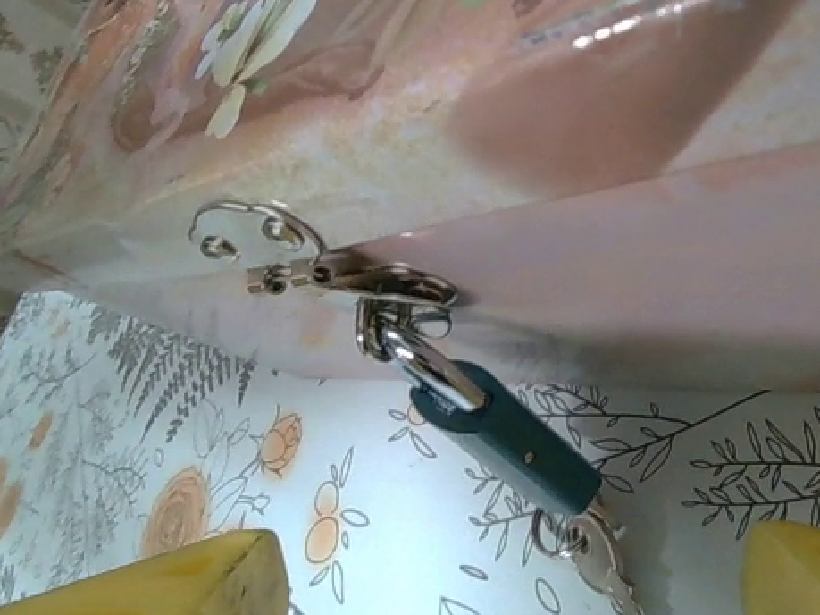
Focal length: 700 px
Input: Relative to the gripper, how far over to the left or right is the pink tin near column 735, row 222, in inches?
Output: Close to 0.8in right.
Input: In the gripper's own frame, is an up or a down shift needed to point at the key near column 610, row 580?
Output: The gripper should go down.
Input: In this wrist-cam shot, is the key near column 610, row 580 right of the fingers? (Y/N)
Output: Y
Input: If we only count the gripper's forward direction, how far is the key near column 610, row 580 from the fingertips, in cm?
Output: 1.8cm ahead.
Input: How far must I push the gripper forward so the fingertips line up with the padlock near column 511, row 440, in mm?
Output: 12mm ahead.
